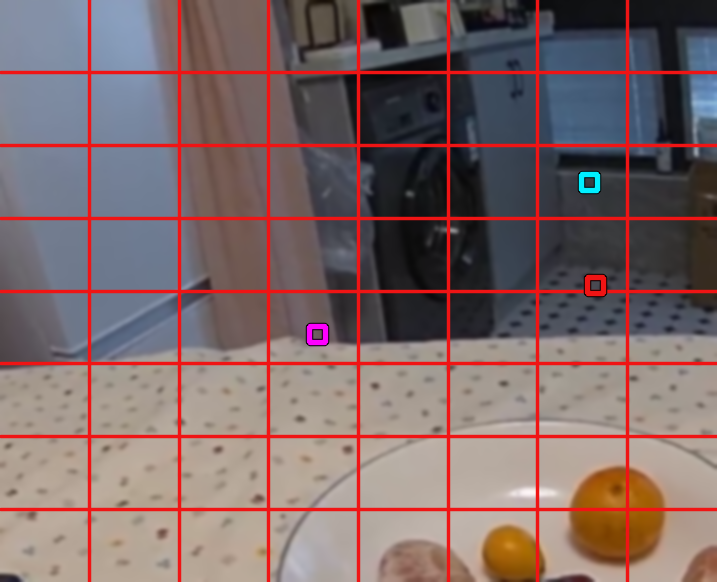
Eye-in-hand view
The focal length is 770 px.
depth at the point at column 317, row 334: 1.49 metres
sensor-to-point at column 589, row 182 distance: 2.75 metres
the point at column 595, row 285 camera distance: 2.65 metres
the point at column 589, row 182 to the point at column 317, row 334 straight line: 1.63 metres
